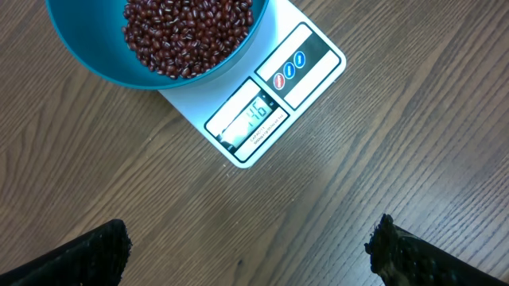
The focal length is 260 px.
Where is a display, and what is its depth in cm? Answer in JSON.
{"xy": [257, 111], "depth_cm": 25.4}
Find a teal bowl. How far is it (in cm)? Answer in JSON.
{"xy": [89, 21], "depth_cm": 21.3}
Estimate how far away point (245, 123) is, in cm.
25.5
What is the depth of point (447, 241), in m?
0.25
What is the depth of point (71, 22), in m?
0.20
